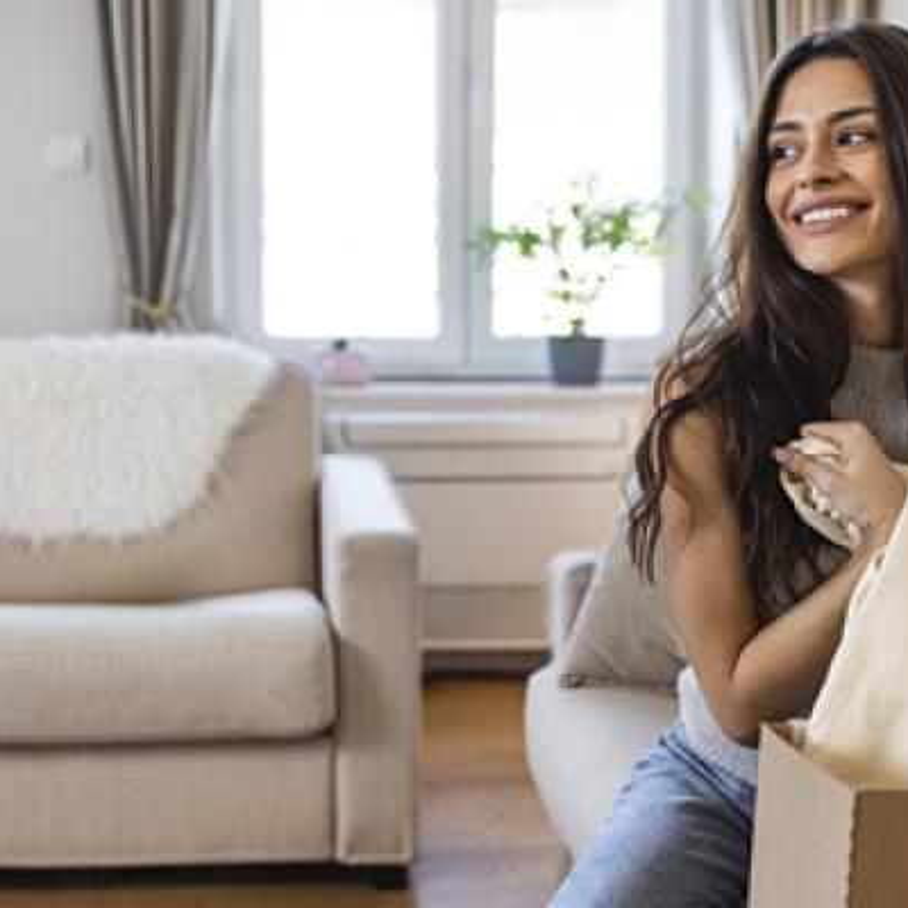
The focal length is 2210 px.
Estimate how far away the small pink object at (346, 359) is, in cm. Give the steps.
Opposite edges: (315, 366), (370, 366)
True span ≈ 13.3 cm
Span in the image = 370 − 315 = 55 px
Depth = focal length × true span / span in the image = 2210 × 13.3 / 55 = 534.4 cm
